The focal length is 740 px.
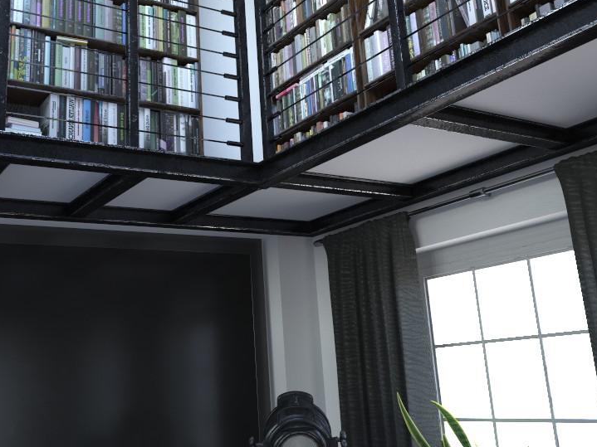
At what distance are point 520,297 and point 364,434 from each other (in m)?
1.05

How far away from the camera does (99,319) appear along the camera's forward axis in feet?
12.1

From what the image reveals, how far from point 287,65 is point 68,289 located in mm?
1765

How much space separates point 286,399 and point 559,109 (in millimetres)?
1644

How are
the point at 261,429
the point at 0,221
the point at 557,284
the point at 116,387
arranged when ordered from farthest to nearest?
the point at 261,429 → the point at 116,387 → the point at 0,221 → the point at 557,284

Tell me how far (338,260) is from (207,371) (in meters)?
0.92

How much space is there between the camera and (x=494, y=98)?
99.0 inches

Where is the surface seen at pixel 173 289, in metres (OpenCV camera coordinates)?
(-0.67, 0.35, 3.94)

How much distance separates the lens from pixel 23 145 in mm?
2587

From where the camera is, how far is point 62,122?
11.1 ft

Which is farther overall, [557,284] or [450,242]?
[450,242]

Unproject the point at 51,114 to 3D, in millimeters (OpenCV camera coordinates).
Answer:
(-1143, -507, 3350)

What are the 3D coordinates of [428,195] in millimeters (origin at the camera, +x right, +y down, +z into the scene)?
(621, -136, 3531)

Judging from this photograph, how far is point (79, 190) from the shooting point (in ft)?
10.8

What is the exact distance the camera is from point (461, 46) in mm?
3121

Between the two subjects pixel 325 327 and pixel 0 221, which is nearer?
pixel 0 221

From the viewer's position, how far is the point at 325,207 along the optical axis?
399cm

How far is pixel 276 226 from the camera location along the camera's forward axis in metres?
4.20

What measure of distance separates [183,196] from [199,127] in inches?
17.4

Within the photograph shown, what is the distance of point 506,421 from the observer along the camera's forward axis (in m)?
3.34

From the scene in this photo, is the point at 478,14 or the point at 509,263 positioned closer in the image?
the point at 478,14

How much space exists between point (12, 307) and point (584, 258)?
8.23 feet

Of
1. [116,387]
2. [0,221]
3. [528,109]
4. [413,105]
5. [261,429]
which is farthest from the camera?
[261,429]
